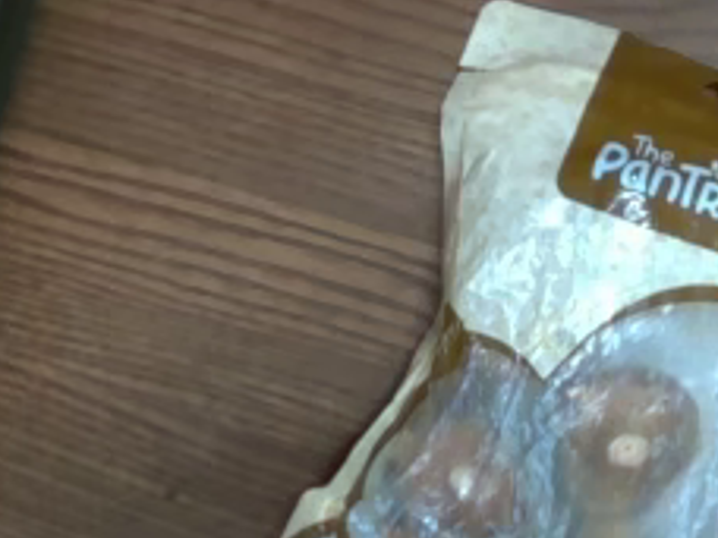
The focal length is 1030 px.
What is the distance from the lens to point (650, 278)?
275 mm

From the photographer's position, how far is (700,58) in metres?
0.315

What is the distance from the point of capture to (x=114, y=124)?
1.127 feet

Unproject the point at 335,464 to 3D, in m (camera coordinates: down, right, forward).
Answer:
(0.060, -0.007, 0.316)

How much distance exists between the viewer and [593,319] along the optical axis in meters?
0.277

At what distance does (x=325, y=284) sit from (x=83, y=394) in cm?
8.3

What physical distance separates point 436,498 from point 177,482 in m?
0.090

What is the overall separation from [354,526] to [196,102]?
144mm

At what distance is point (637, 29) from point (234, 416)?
17.4 centimetres

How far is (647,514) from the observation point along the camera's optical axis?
26.5 centimetres

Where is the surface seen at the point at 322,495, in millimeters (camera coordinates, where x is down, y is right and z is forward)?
(65, -10, 294)

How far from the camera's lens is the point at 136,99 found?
0.343 meters

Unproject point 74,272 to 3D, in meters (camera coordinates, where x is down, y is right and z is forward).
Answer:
(0.002, -0.087, 0.339)

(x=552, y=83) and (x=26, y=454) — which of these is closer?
(x=552, y=83)

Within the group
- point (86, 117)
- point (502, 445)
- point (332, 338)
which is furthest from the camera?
point (86, 117)

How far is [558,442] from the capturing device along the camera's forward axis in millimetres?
273

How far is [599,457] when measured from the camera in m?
0.271

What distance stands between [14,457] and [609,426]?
0.186 meters

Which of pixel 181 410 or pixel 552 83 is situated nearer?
pixel 552 83

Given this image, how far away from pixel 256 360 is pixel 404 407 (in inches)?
2.29

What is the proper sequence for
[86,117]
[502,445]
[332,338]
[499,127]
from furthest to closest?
1. [86,117]
2. [332,338]
3. [499,127]
4. [502,445]

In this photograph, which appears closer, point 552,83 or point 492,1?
point 552,83

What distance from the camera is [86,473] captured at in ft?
1.079
